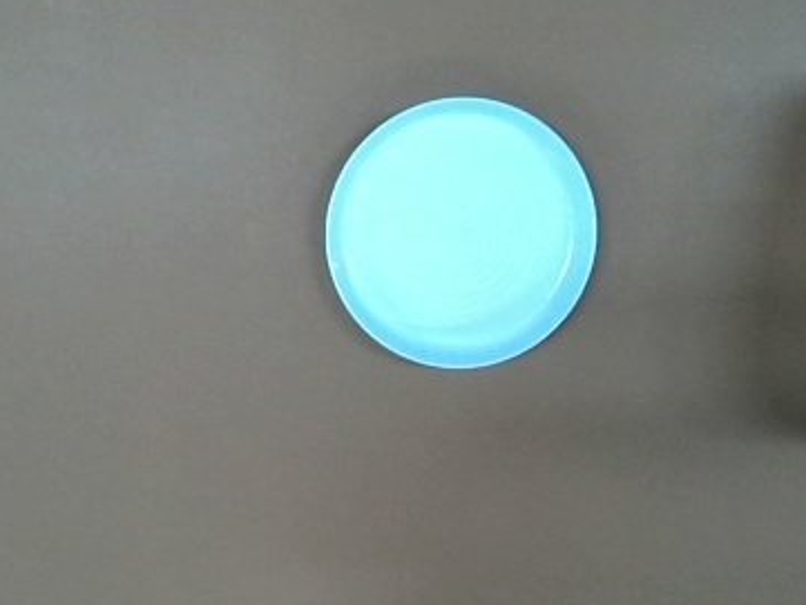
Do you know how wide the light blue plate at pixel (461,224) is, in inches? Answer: roughly 7.3 inches
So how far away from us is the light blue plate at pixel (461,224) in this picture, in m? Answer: roughly 0.607 meters
